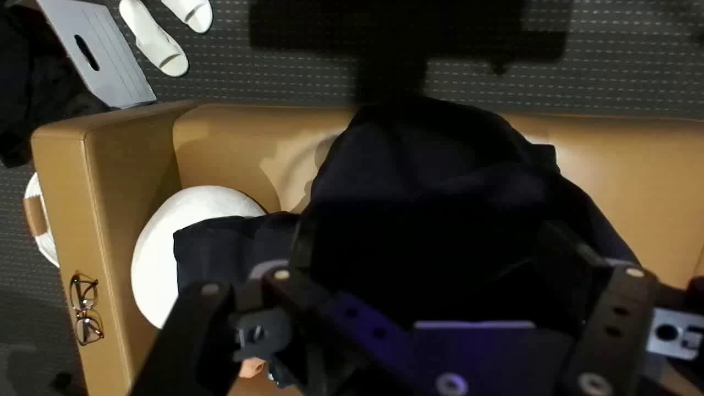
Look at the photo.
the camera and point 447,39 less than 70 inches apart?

Yes.

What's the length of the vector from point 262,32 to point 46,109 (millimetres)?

689 millimetres.

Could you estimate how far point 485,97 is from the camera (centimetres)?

123.9 centimetres.

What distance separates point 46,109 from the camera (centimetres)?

121.7 centimetres.

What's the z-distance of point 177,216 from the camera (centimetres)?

70.8 centimetres.

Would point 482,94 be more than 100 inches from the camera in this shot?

No.

